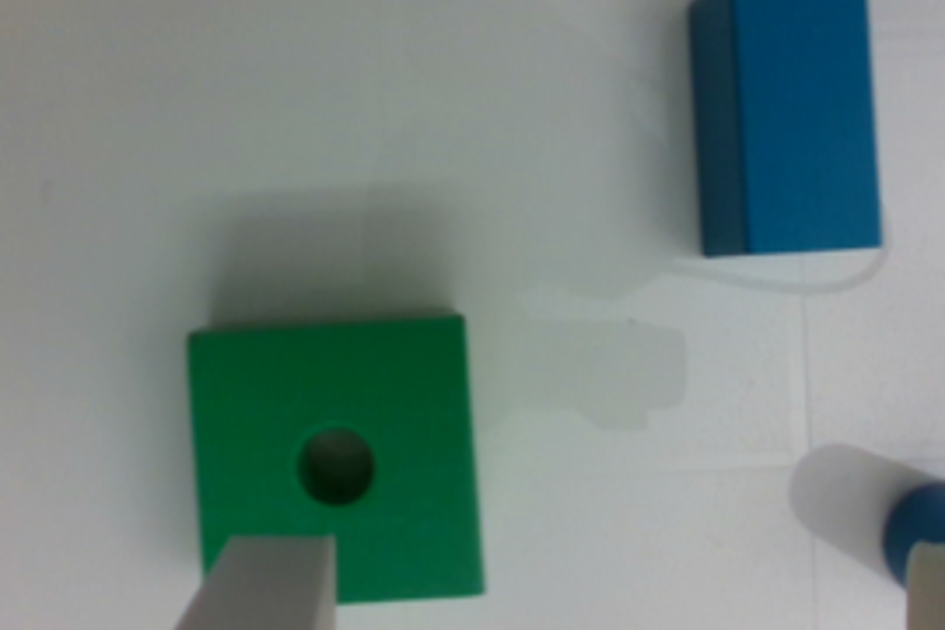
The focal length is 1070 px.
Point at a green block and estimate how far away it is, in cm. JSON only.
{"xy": [337, 456], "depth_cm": 24.6}
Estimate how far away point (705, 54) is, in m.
0.243
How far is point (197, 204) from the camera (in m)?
0.254
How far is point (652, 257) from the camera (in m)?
0.254
